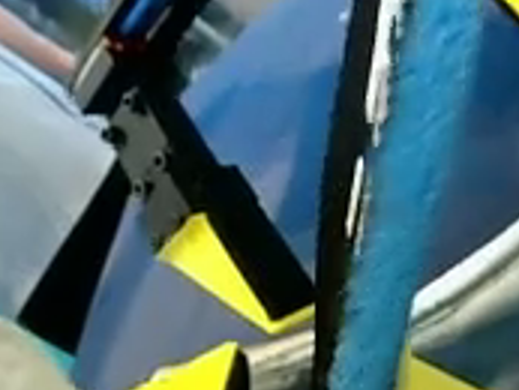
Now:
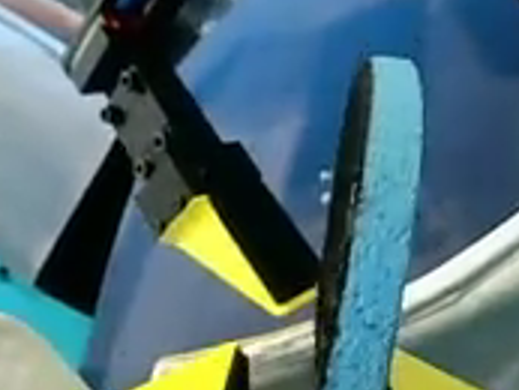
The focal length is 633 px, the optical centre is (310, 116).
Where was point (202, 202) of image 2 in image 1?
[200, 220]
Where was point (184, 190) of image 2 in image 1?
[183, 207]
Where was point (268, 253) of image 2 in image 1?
[264, 274]
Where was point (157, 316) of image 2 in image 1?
[148, 340]
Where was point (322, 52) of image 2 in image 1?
[314, 93]
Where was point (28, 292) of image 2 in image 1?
[9, 330]
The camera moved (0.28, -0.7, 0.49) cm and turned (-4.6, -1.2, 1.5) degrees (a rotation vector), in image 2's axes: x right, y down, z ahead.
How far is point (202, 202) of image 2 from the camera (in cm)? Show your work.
Match in image 1: (200, 220)
Lens distortion: small
With the camera's turn undone = (200, 220) rotated by (4.6, 1.2, -1.5) degrees = (217, 171)
Parallax in y = 171 − 202 = -31 px
Pixels from centre = 171 − 116 = 55 px
Depth = (focal length × move down − pixels from centre × move ahead) ÷ parallax = (633 × (-0.7) − 55 × 0.49) ÷ (-31) = (-443.1 − 26.95) ÷ (-31) = -470.05 ÷ (-31) = 15.2 cm
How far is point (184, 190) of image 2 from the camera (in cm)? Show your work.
Match in image 1: (183, 207)
Lens distortion: small
With the camera's turn undone = (183, 207) rotated by (4.6, 1.2, -1.5) degrees = (199, 158)
Parallax in y = 158 − 190 = -32 px
Pixels from centre = 158 − 116 = 42 px
Depth = (focal length × move down − pixels from centre × move ahead) ÷ parallax = (633 × (-0.7) − 42 × 0.49) ÷ (-32) = (-443.1 − 20.58) ÷ (-32) = -463.68 ÷ (-32) = 14.5 cm
